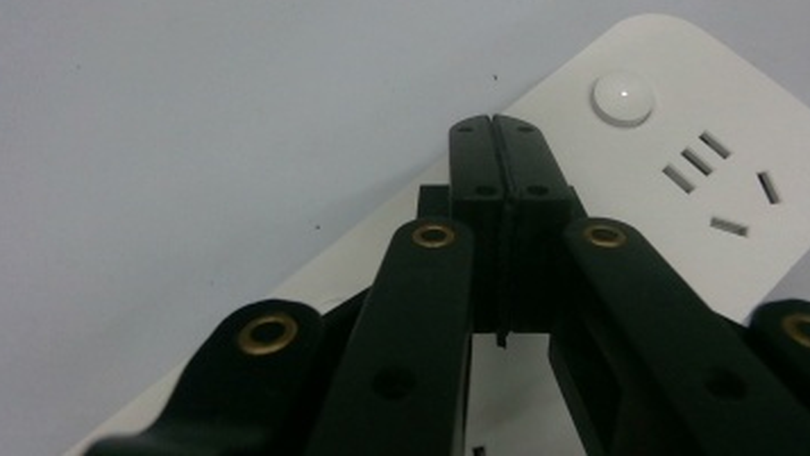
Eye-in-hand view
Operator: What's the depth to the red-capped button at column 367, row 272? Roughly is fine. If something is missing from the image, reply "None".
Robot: None
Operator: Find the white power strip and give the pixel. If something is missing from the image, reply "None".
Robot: column 702, row 173
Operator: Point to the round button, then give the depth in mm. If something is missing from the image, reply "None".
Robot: column 622, row 96, 115 mm
